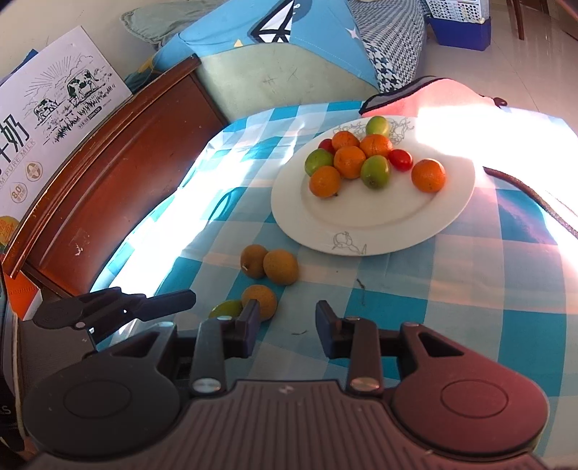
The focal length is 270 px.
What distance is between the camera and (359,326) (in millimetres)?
89

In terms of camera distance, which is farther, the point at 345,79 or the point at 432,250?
the point at 345,79

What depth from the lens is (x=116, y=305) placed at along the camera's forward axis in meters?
0.172

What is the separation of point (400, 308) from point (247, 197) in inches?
8.81

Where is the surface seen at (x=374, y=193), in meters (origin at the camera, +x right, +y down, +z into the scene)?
(0.082, -0.045, 0.234)

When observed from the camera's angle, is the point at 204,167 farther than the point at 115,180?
Yes

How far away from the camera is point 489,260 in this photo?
0.511 feet

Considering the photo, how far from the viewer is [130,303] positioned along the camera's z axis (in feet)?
0.594

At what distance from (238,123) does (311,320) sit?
0.434 meters

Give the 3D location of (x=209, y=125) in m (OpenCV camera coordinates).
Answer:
(-0.153, -0.238, 0.493)

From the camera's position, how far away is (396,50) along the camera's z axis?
518mm

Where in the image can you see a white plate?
(379,223)

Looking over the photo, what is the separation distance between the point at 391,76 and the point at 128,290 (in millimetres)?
570

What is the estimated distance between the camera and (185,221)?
1.187ft

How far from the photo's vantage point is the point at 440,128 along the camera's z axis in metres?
0.237

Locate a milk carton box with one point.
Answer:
[54,104]

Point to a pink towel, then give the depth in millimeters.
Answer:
(434, 97), 259 millimeters

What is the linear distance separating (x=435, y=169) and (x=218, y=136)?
1.406ft

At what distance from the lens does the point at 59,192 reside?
0.267m

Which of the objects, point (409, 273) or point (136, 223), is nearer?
point (409, 273)
